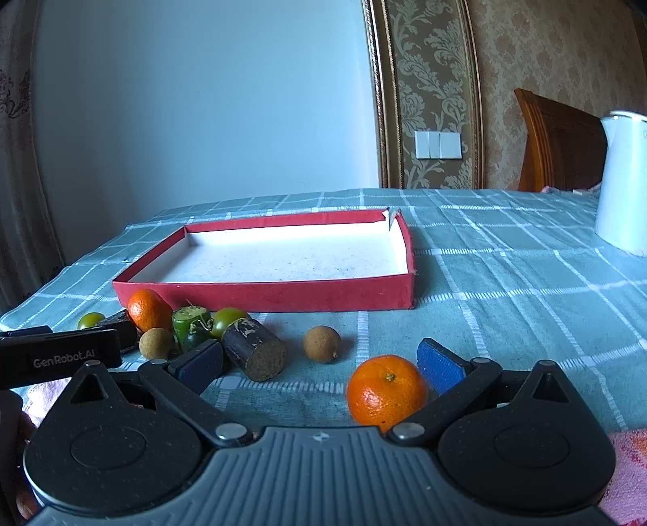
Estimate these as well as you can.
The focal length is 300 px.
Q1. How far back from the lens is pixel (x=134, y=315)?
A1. 225mm from the camera.

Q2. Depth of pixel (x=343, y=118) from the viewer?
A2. It's about 879mm away.

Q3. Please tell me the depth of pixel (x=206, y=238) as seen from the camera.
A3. 443mm, roughly.

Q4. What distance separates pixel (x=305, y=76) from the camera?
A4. About 806mm from the camera.

